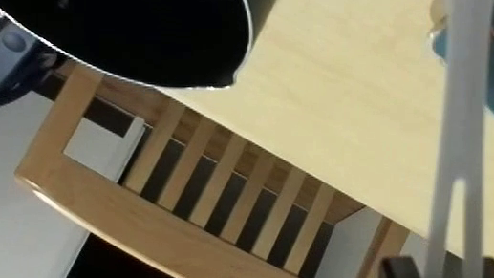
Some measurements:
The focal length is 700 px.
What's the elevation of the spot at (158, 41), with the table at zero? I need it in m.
approx. 0.060 m
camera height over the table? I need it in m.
approx. 0.307 m
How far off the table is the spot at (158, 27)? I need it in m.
approx. 0.049 m
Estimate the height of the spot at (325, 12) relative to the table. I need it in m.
approx. 0.000 m
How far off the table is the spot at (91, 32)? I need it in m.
approx. 0.071 m
